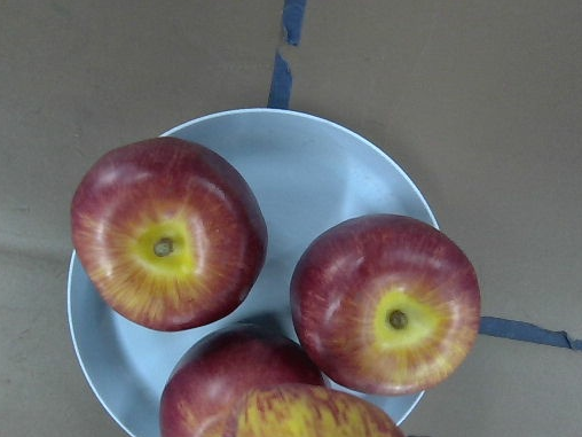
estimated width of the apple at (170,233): 7.0 centimeters
